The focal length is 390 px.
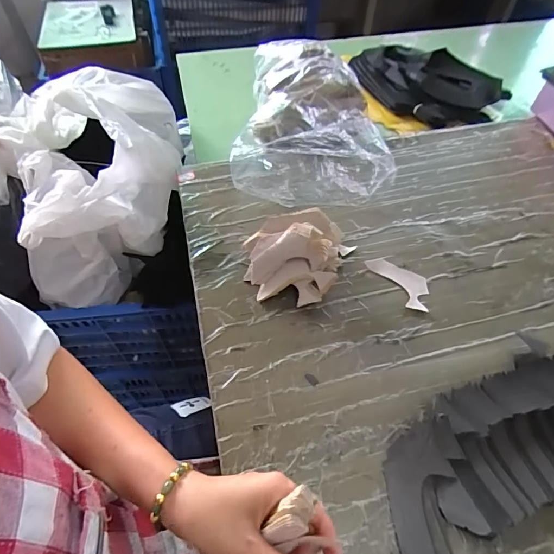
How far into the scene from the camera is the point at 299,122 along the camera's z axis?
573 millimetres

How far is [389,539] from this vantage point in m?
0.352

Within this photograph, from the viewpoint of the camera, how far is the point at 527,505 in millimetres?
361

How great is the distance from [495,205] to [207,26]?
1.331 meters

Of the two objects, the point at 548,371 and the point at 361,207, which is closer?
the point at 548,371

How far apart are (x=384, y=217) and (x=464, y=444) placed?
318 mm

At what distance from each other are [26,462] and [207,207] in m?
0.417

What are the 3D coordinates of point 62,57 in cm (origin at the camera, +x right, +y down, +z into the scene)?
(-75.0, -76.7, 132.4)

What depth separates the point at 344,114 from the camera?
2.113 ft

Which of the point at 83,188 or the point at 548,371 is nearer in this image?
the point at 548,371

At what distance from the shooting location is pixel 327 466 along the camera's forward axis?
15.02 inches

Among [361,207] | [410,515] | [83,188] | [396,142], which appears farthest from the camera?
[396,142]

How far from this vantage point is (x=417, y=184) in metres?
0.610

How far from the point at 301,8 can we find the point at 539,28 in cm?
83.1

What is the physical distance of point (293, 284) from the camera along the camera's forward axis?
18.99 inches

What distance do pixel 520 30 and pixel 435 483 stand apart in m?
1.346

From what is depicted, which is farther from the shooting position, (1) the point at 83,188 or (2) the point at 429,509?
(1) the point at 83,188

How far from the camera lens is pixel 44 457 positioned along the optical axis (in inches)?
8.88

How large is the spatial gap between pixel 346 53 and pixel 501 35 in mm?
559

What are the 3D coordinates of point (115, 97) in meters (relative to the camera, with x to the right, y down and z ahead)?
(-0.256, -0.285, 0.604)

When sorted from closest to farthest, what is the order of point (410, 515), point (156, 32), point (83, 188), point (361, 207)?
point (410, 515)
point (83, 188)
point (361, 207)
point (156, 32)

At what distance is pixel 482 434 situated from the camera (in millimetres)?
382

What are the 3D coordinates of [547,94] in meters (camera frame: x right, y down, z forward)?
(0.477, -0.323, 0.679)
